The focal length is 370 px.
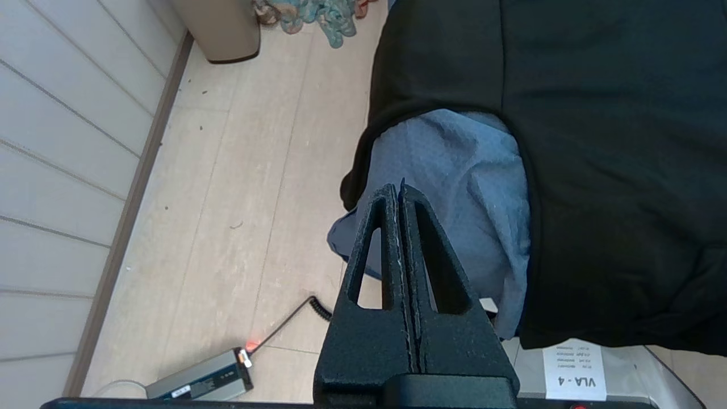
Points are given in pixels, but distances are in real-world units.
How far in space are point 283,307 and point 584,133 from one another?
2.455ft

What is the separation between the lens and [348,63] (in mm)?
1119

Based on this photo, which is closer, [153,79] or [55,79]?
[55,79]

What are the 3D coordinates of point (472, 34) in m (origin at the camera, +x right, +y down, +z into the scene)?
(0.119, -0.192, 0.403)

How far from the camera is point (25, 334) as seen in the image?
0.759 meters

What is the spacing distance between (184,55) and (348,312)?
129.2 centimetres

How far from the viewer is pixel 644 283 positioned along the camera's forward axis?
353mm

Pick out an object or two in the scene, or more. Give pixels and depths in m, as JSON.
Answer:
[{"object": "garment", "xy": [597, 142], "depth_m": 0.356}]

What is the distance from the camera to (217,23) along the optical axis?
99.8 cm

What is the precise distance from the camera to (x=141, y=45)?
3.182ft

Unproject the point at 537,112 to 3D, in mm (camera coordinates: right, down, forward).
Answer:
(172, -97, 365)

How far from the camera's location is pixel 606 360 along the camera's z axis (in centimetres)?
58.4

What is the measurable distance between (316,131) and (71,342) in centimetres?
80.7

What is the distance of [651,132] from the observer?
0.357 meters

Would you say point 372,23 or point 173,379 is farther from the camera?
point 372,23

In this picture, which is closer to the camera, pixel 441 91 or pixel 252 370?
pixel 441 91

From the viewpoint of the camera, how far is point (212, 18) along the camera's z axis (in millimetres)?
979

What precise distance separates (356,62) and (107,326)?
3.229 ft
